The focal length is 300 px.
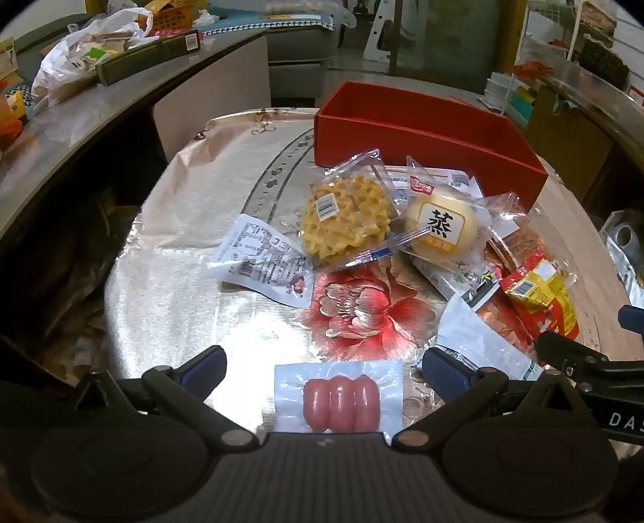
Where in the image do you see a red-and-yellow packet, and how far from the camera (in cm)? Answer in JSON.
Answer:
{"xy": [539, 293], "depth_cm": 22.1}

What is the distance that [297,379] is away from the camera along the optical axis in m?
0.207

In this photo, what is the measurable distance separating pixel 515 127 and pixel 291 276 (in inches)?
16.37

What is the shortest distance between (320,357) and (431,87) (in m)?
1.914

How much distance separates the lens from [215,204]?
0.312 m

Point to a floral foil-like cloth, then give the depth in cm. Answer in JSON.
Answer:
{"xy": [181, 241], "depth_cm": 28.0}

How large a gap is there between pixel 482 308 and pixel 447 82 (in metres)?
2.023

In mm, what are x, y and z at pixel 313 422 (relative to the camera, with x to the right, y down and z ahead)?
(-7, 95, 186)

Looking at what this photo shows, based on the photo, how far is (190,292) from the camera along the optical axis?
0.248 metres

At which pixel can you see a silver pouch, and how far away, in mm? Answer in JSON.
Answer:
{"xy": [262, 262], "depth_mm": 241}

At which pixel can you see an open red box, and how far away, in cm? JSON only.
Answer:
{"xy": [423, 141], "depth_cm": 29.5}

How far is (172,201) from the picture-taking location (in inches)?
12.03

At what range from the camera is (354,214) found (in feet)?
0.761

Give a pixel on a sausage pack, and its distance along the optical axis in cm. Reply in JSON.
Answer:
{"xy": [340, 396], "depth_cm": 19.4}

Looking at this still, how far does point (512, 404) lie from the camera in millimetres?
75

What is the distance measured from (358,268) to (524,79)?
130.3 cm

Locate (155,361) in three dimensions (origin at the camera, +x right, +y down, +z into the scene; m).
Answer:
(-0.138, 0.065, 0.210)

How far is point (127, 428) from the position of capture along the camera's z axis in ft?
0.172

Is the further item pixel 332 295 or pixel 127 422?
pixel 332 295

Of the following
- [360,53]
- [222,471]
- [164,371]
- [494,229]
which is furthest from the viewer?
[360,53]

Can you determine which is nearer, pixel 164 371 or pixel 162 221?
pixel 164 371

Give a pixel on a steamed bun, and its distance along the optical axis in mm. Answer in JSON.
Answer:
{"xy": [440, 223], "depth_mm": 212}

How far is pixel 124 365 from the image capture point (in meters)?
0.204
